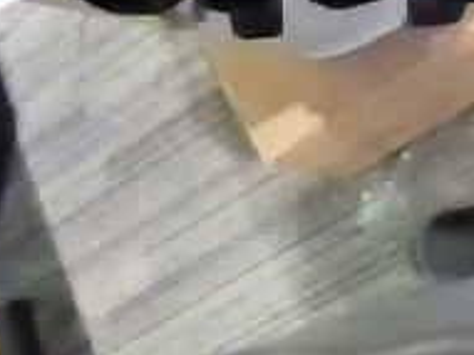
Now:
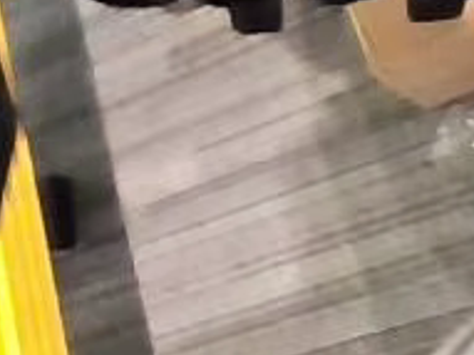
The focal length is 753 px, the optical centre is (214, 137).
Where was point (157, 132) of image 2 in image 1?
[106, 242]
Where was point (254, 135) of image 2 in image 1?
[195, 229]
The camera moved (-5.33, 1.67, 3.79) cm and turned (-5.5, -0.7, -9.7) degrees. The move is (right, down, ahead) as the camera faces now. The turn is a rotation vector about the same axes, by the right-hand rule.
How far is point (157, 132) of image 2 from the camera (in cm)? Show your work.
Match in image 1: (106, 242)
Lens distortion: small
Without the rotation = (106, 242) rotated by (5.5, 0.7, 9.7) degrees = (106, 151)
Shift in x = 106 − 157 = -51 px
Pixels from centre = 106 − 214 = -108 px
Depth = (focal length × move right − pixels from centre × move ahead) / shift = (753 × (-5.33) − (-108) × 3.79) / (-51) = (-4013.49 − (-409.32)) / (-51) = -3604.17 / (-51) = 70.7 cm
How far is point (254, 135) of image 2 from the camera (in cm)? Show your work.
Match in image 1: (195, 229)
Lens distortion: small
Without the rotation = (195, 229) rotated by (5.5, 0.7, 9.7) degrees = (195, 153)
Shift in x = 195 − 254 = -59 px
Pixels from centre = 195 − 214 = -19 px
Depth = (focal length × move right − pixels from centre × move ahead) / shift = (753 × (-5.33) − (-19) × 3.79) / (-59) = (-4013.49 − (-72.01)) / (-59) = -3941.48 / (-59) = 66.8 cm
